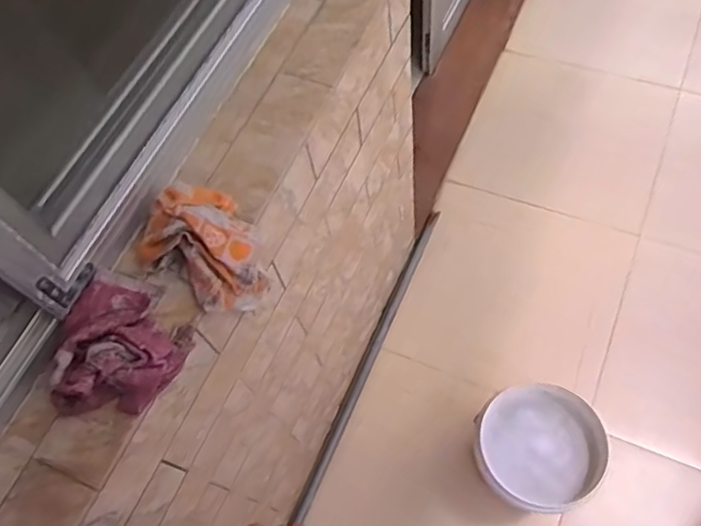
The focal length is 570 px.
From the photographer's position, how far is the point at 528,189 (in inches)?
74.75

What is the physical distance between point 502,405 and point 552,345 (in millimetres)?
387

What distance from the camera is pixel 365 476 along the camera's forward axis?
1.457m

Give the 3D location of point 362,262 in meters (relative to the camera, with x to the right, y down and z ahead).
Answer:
(0.026, 0.000, 1.259)

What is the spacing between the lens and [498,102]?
2154mm

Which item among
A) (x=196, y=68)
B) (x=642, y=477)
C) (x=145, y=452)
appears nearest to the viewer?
(x=145, y=452)

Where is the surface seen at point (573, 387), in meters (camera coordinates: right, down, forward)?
(0.603, 0.338, 1.518)

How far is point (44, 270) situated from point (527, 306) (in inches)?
53.43

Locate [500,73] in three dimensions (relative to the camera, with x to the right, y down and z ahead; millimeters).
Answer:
(562, -708, 2185)

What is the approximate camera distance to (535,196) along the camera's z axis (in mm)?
1870

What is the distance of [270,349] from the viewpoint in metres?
0.925

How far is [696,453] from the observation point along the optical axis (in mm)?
1402

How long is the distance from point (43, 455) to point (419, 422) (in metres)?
1.057

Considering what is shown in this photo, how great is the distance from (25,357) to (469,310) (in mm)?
1261

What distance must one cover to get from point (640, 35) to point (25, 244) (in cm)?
226.7

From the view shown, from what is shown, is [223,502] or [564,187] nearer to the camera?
[223,502]

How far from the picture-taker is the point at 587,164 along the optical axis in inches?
76.94

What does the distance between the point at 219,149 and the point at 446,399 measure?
99.9cm

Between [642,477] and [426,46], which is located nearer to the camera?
[642,477]

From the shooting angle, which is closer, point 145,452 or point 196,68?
point 145,452

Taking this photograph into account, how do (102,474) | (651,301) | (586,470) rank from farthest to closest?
(651,301), (586,470), (102,474)

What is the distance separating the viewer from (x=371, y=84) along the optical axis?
996 mm

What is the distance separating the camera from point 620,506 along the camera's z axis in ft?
4.651
